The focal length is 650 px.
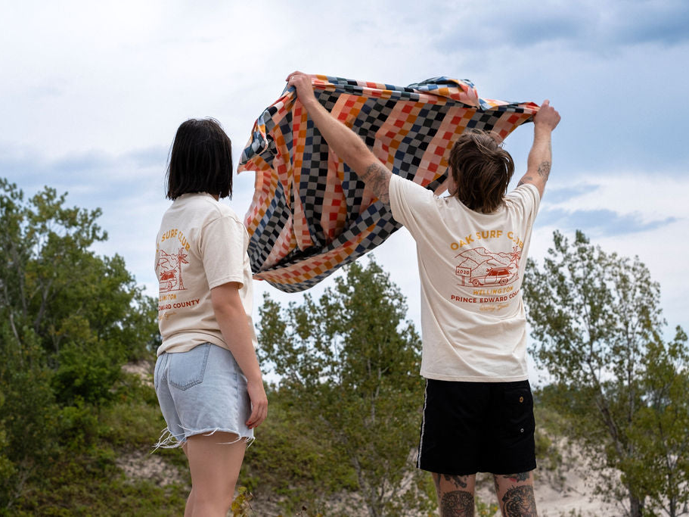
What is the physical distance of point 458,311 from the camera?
2.63 meters

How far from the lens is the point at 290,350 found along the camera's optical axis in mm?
11026

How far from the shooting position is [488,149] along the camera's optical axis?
8.91 ft

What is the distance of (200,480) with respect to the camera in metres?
2.27

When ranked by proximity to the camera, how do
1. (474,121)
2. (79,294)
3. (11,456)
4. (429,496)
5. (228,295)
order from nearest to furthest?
(228,295) < (474,121) < (429,496) < (11,456) < (79,294)

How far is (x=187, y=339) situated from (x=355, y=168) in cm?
109

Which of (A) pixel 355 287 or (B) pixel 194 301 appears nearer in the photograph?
(B) pixel 194 301

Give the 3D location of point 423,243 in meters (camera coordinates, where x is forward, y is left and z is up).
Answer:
(2.71, -0.33, 0.06)

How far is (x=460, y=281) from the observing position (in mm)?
2651

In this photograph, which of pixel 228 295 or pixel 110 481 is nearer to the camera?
pixel 228 295

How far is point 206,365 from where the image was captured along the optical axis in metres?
2.29

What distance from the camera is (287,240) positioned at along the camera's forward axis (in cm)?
388

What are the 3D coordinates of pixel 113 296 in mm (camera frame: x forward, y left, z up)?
(19316, 6775, -1106)

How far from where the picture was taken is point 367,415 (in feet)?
35.6

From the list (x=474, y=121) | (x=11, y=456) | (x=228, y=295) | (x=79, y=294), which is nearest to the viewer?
(x=228, y=295)

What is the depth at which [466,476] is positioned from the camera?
8.67 feet

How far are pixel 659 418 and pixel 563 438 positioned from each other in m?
7.65

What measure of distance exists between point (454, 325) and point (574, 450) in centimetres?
1673

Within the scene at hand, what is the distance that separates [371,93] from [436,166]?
59 cm

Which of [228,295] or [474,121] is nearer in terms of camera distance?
[228,295]

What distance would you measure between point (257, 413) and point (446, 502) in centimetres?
91

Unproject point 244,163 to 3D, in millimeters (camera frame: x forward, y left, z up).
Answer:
(3159, 480, 459)

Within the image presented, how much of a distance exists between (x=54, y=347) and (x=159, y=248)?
688 inches
